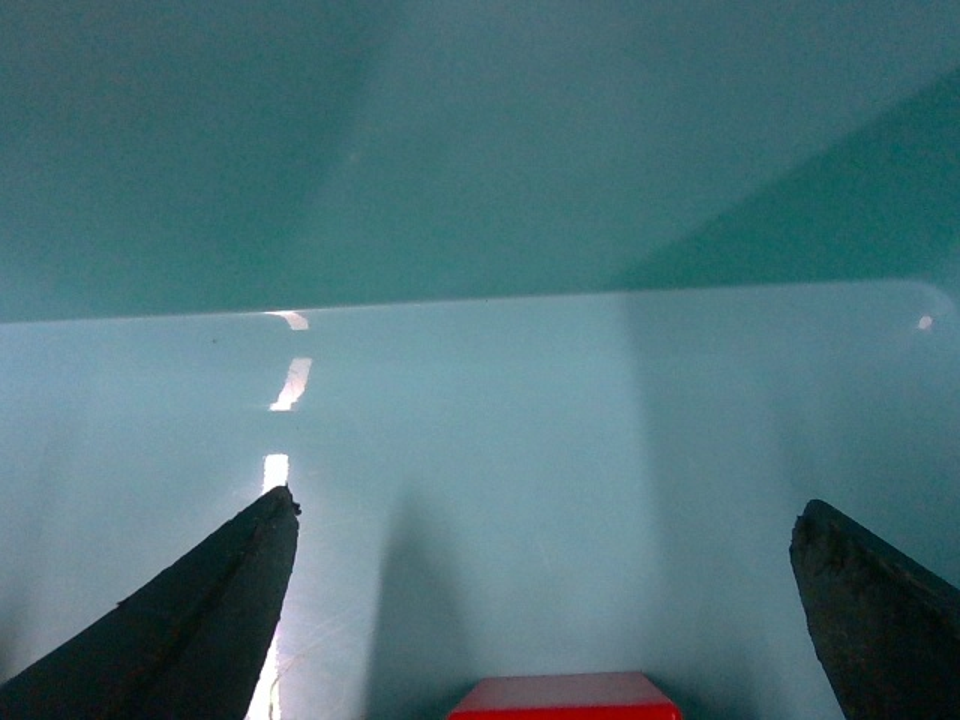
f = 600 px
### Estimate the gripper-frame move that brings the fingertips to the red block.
right 0.1 in; down 0.7 in; back 0.9 in

